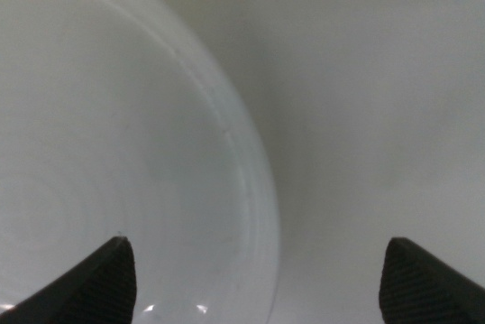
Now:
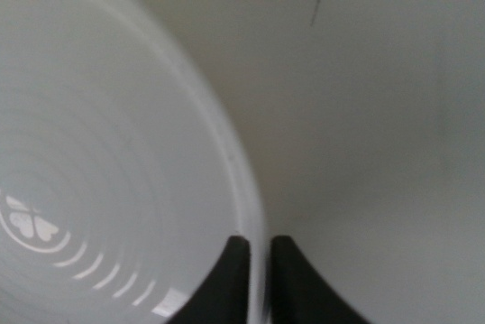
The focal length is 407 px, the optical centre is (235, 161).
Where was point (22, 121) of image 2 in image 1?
out of view
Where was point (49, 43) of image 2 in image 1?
out of view
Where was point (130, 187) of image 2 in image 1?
out of view
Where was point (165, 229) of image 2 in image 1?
out of view
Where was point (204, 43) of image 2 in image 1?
out of view
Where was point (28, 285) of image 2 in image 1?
out of view
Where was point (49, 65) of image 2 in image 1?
out of view
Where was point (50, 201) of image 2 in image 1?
out of view
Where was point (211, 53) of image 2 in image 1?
out of view
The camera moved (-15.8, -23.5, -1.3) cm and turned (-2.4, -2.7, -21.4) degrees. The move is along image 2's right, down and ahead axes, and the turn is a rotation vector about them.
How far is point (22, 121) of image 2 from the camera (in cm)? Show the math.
In image 1: out of view, so can't triangulate
Depth by eye: about 15.1 cm
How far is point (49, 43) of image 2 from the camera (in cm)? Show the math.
In image 1: out of view, so can't triangulate
Depth by eye: about 13.8 cm
